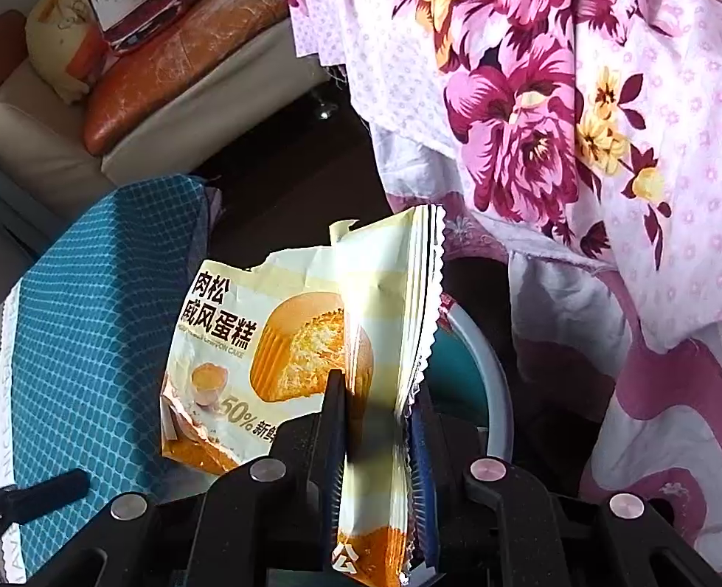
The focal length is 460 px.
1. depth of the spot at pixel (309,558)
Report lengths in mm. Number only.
65
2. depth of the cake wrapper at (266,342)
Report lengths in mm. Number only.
153
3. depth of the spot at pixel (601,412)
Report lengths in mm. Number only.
389
